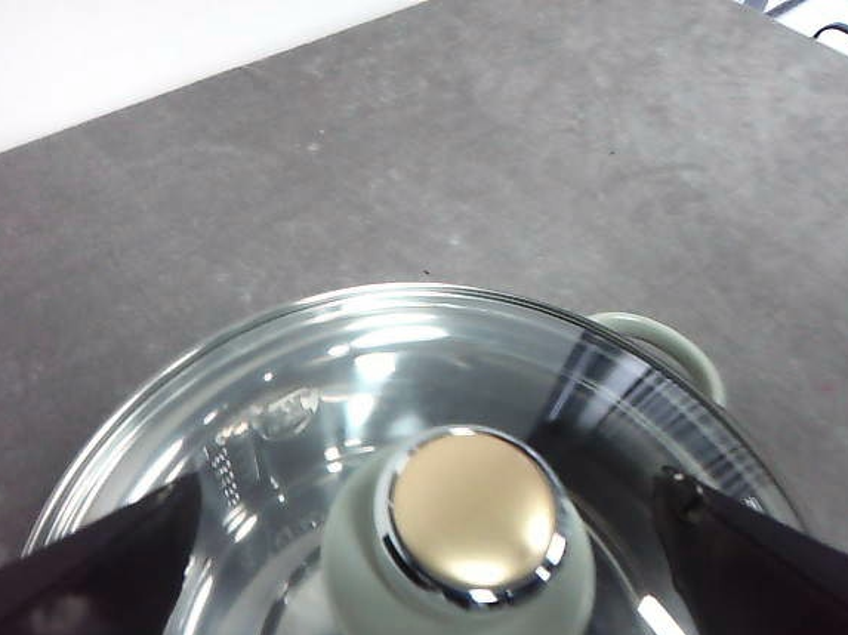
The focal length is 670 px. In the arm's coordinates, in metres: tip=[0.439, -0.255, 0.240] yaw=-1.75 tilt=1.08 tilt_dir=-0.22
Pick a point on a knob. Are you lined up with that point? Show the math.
Knob: pixel (458, 563)
Spot straight below the gripper: (421, 554)
Error right in the image ≈ 0.009 m
Error up in the image ≈ -0.003 m
Image right, in the arm's axes = (cos(yaw), sin(yaw)) = (cos(-1.75), sin(-1.75)) = (-0.178, -0.984)
Image up, in the arm's axes = (-sin(yaw), cos(yaw)) = (0.984, -0.178)
Move = error right × image right + error up × image up = 0.009 × (-0.178, -0.984) + (-0.003) × (0.984, -0.178) = (-0.005, -0.008) m
Target = tip + move = (0.439, -0.255) + (-0.005, -0.008) = (0.434, -0.263) m
Distance to move = √((-0.005)² + (-0.008)²) = 0.009 m
Lined up (within 0.02 m)? 0.009 < 0.02, so yes
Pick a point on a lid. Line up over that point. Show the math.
Lid: pixel (317, 401)
Spot straight below the gripper: (421, 554)
Error right in the image ≈ -0.038 m
Error up in the image ≈ 0.095 m
Image right, in the arm's axes = (cos(yaw), sin(yaw)) = (cos(-1.75), sin(-1.75)) = (-0.178, -0.984)
Image up, in the arm's axes = (-sin(yaw), cos(yaw)) = (0.984, -0.178)
Move = error right × image right + error up × image up = -0.038 × (-0.178, -0.984) + 0.095 × (0.984, -0.178) = (0.100, 0.020) m
Target = tip + move = (0.439, -0.255) + (0.100, 0.020) = (0.539, -0.235) m
Distance to move = √(0.100² + 0.020²) = 0.102 m
Lined up to begin with (within 0.02 m)? 0.102 ≥ 0.02, so no
